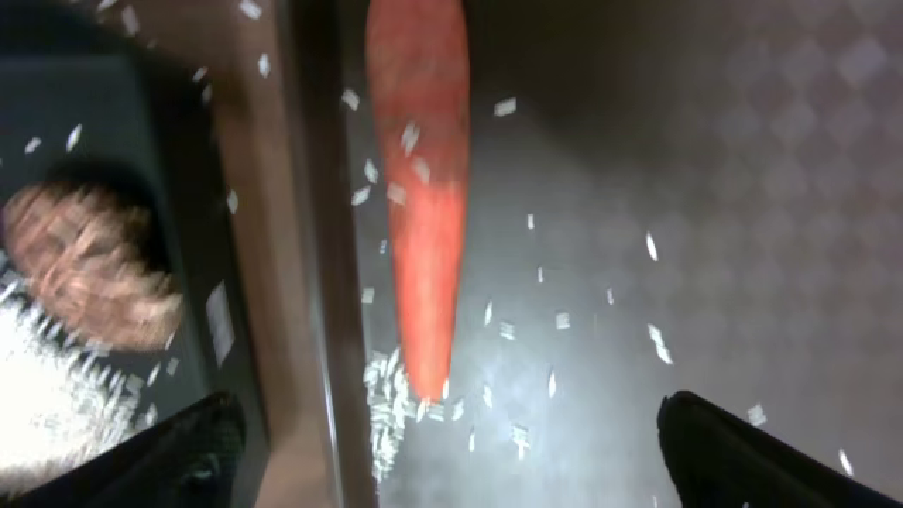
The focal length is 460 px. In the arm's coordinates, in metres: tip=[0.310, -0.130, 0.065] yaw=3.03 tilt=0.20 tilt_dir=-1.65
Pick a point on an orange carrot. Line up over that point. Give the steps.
Orange carrot: pixel (418, 65)
Spot straight below the gripper: (453, 310)
Gap right in the image ≈ -0.009 m
Gap up in the image ≈ 0.074 m
Image right, in the arm's axes = (cos(yaw), sin(yaw)) = (cos(3.03), sin(3.03)) = (-0.994, 0.111)
Image up, in the arm's axes = (-sin(yaw), cos(yaw)) = (-0.111, -0.994)
Move = gap right · image right + gap up · image up = -0.009 · (-0.994, 0.111) + 0.074 · (-0.111, -0.994) = (0.001, -0.075) m
New position = tip + move = (0.310, -0.130) + (0.001, -0.075) = (0.311, -0.205) m
Distance to move = √(0.001² + (-0.075)²) = 0.075 m
Lined up before the move (within 0.02 m)? 0.075 ≥ 0.02, so no
